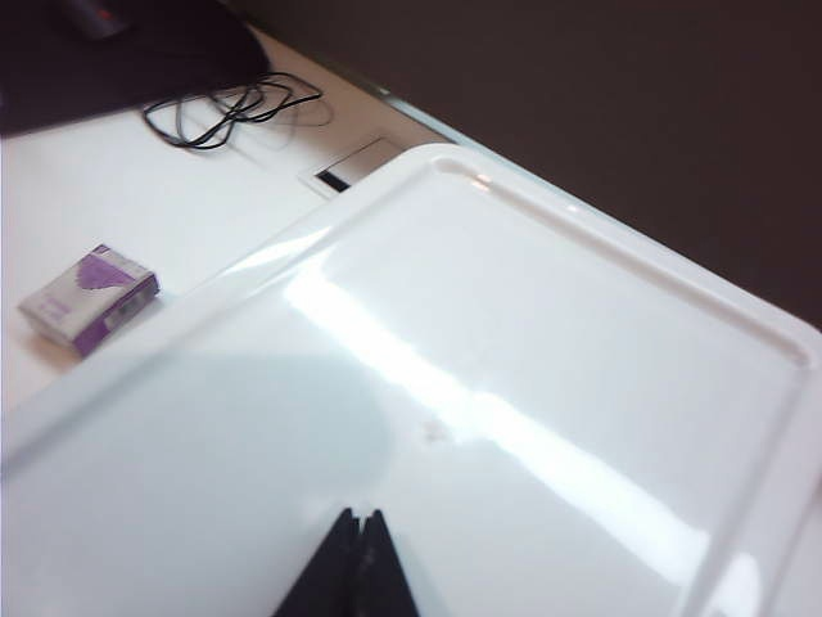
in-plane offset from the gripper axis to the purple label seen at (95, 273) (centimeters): left 22.6; down 11.6
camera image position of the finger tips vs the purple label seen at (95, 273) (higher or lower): lower
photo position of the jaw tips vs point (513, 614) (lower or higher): higher
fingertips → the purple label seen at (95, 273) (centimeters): 39.3
